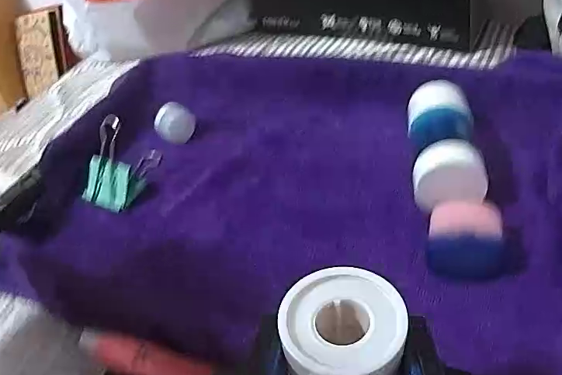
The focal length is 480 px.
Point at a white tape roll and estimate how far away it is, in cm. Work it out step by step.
Pixel: (341, 318)
Edge pixels: (279, 334), (401, 356)
Size in the image = sqrt((401 - 279)**2 + (356 - 334)**2) = 124 px
Actual size ~ 2.7 cm
Depth = focal length * actual size / size in the image = 480 * 2.7 / 124 = 10.5 cm
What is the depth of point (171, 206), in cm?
26.8
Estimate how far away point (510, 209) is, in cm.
23.6
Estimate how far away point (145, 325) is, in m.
0.182
